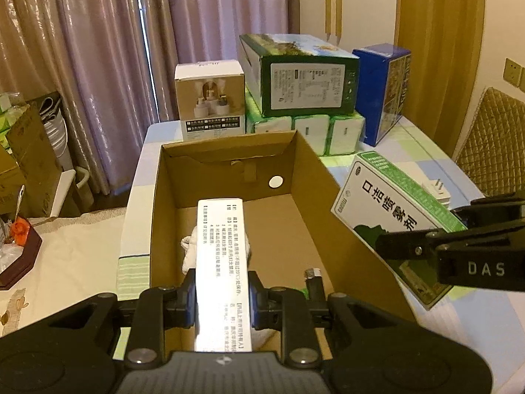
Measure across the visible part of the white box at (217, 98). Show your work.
True size ≈ 13.1 cm
Edges: (177, 103), (244, 96)
Size in pixels = √((244 - 177)² + (103 - 96)²) = 67 px
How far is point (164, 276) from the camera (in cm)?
28.8
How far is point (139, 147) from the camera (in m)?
1.646
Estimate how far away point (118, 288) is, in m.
0.371
